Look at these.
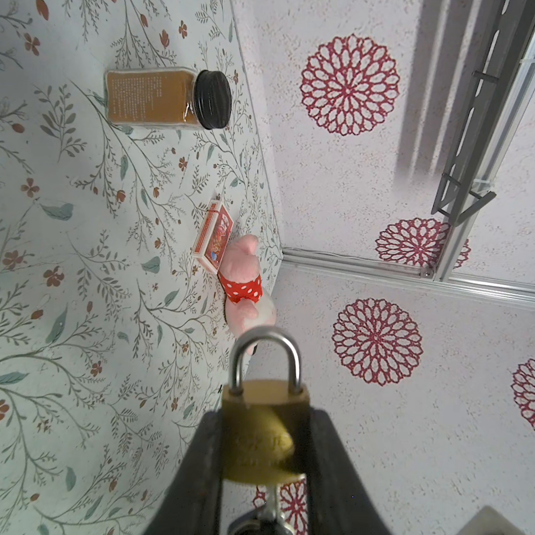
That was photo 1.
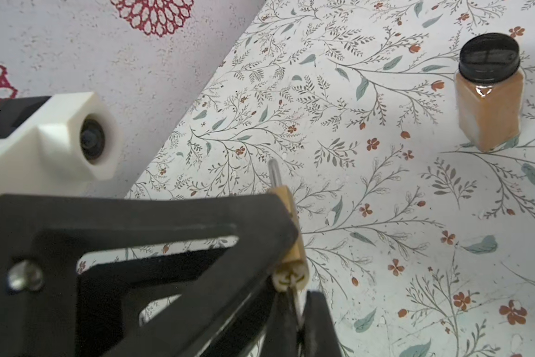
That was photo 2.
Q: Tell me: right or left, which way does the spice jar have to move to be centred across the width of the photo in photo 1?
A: Right.
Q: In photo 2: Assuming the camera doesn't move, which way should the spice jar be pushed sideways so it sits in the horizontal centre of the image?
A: Left.
